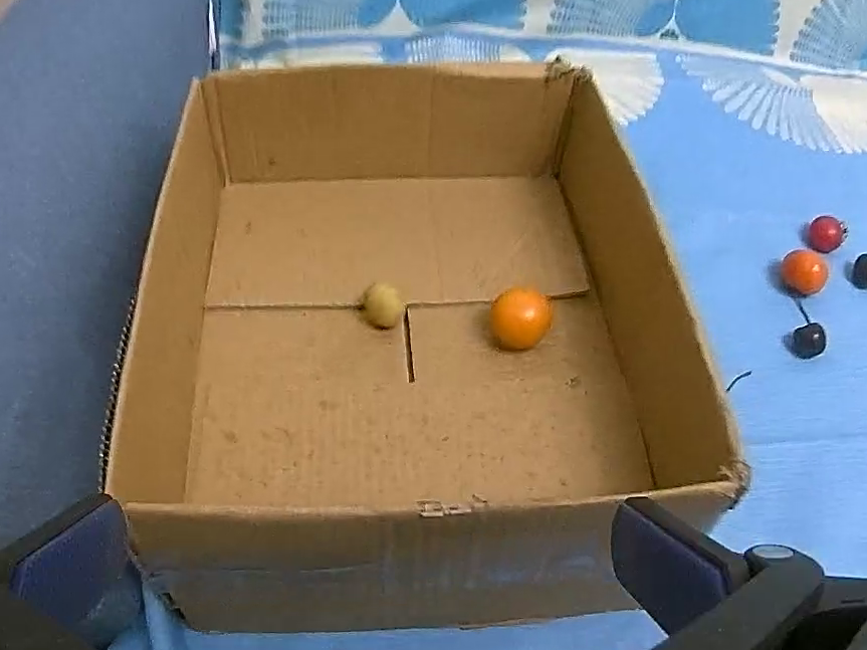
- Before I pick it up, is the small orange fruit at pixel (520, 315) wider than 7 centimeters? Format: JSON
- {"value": false}
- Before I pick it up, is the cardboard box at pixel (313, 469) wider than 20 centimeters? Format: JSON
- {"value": true}
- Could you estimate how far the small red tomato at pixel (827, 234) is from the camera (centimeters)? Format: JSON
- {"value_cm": 55.0}
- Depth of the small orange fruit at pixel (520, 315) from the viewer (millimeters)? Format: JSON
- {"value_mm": 460}
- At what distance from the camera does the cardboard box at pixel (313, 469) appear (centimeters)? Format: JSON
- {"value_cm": 42.3}
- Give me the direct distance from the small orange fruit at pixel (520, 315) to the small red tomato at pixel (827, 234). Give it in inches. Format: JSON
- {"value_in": 12.4}
